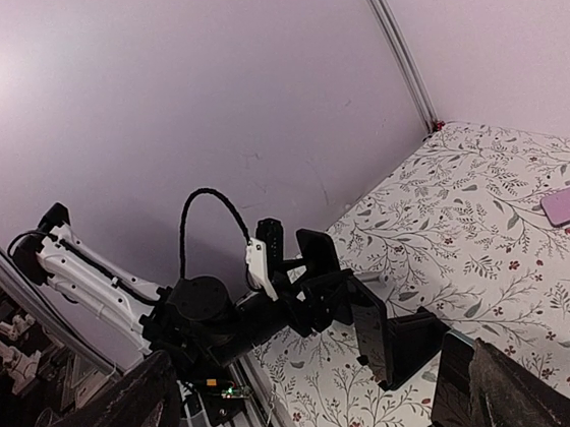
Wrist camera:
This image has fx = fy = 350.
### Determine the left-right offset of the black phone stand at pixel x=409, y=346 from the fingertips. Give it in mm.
118 mm to the right

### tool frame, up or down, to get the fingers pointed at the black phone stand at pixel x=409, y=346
down

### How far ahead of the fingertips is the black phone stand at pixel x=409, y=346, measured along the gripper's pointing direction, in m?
roughly 0.23 m

